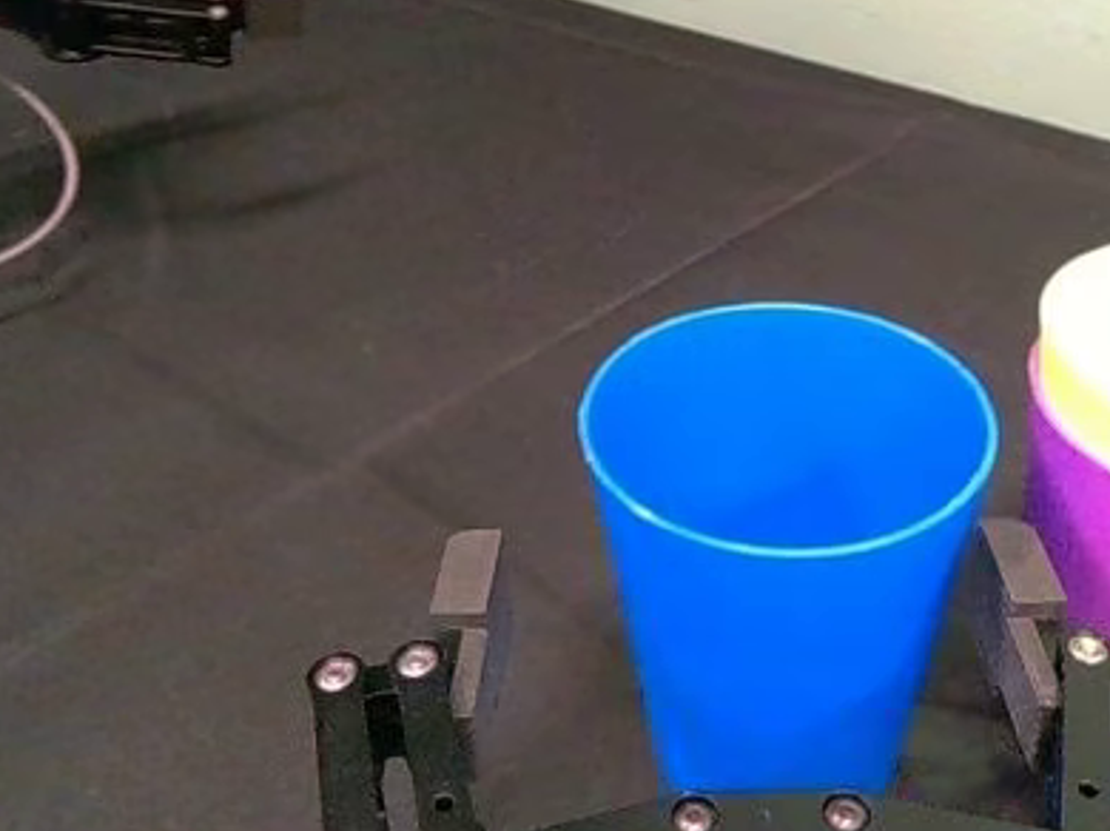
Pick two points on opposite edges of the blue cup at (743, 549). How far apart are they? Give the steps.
Actual span: about 5.2 cm
Edges: (610, 549), (960, 549)
Span in pixels = 960 - 610 = 350 px
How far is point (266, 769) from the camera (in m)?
0.213
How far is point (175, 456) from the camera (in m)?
0.295
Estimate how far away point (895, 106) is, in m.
0.503
